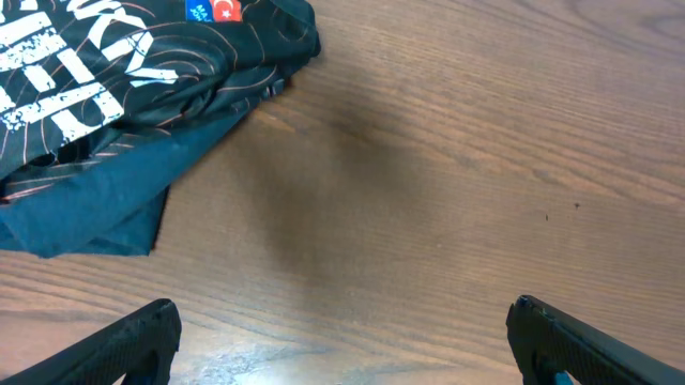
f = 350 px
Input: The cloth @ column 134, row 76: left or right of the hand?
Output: Left!
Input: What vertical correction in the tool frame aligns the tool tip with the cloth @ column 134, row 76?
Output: Just 0.042 metres up.
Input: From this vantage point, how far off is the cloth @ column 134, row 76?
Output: The cloth @ column 134, row 76 sits about 0.219 metres away.
